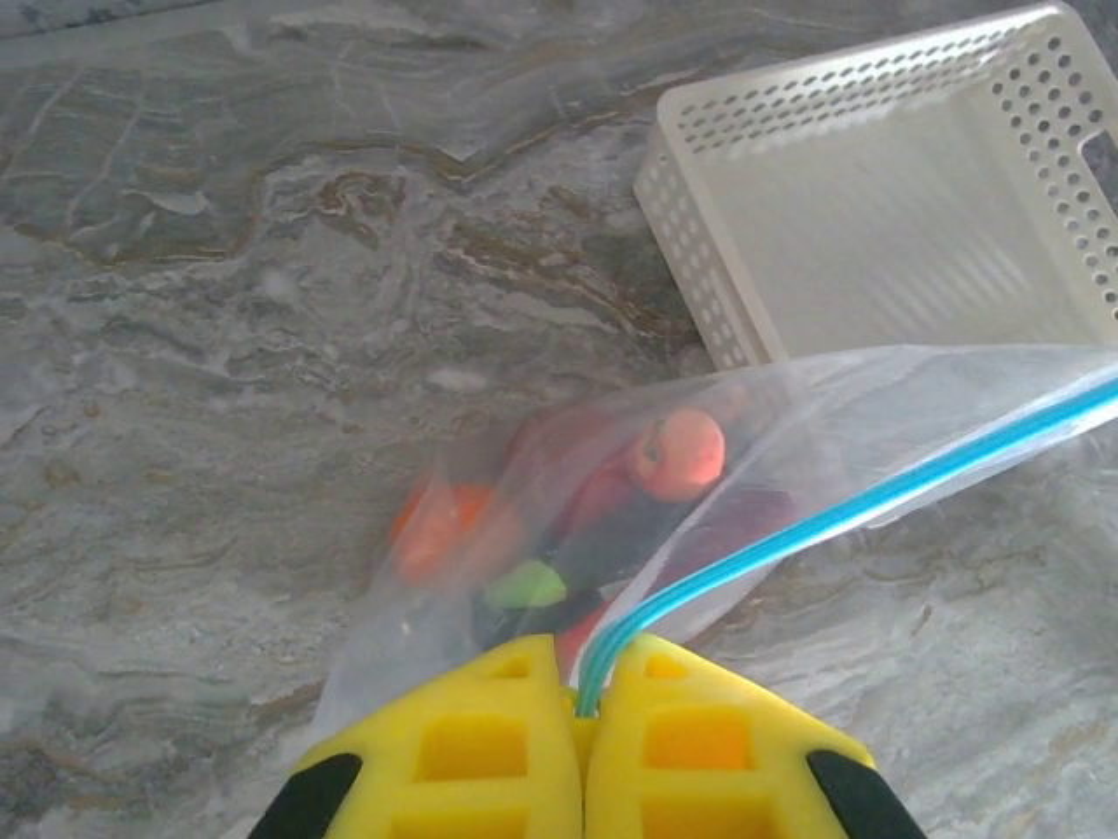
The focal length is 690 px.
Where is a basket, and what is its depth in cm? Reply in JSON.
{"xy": [898, 191], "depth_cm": 49.6}
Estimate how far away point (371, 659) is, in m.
0.346
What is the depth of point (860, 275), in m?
0.471
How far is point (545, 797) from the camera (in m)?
0.057
